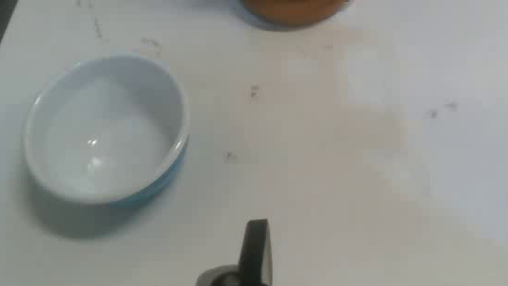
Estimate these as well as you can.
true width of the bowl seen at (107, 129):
141mm
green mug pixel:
no green mug in this image
